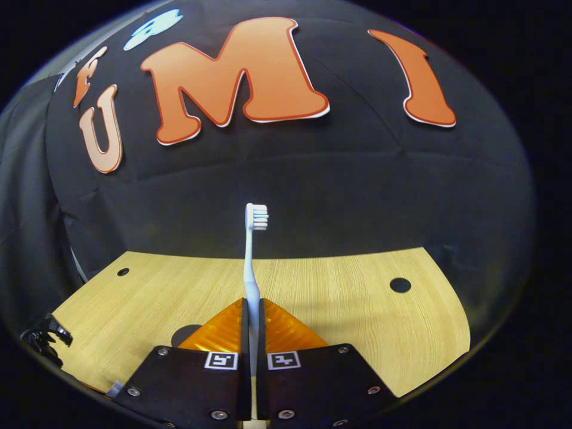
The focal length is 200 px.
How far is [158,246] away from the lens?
520 mm

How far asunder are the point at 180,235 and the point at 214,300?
237 millimetres

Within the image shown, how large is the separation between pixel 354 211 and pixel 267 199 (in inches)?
7.25

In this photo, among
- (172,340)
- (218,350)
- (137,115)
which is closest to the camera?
(218,350)

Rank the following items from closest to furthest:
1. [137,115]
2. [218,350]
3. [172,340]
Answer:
[218,350]
[172,340]
[137,115]

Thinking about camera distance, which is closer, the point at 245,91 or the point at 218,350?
the point at 218,350

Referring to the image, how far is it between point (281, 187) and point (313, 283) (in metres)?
0.239

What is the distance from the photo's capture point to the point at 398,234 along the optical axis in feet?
1.313

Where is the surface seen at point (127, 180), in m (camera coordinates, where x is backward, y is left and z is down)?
(-0.387, 0.434, -0.116)

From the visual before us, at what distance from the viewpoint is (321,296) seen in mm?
349

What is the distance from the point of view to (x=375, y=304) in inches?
11.85

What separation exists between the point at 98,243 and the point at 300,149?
848mm

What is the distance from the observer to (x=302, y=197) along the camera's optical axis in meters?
0.379

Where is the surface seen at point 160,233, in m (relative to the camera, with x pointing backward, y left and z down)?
(-0.484, 0.376, 0.064)

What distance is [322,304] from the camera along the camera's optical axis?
329mm

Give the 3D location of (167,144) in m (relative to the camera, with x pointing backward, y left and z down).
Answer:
(-0.331, 0.248, -0.179)

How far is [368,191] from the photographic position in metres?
0.355

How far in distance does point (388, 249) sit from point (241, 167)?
0.413m

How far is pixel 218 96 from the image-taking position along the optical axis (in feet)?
0.903

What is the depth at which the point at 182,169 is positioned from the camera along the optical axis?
36.4cm

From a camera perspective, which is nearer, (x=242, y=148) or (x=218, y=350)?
(x=218, y=350)

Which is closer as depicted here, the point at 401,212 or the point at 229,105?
the point at 229,105

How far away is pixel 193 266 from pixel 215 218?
0.636 ft
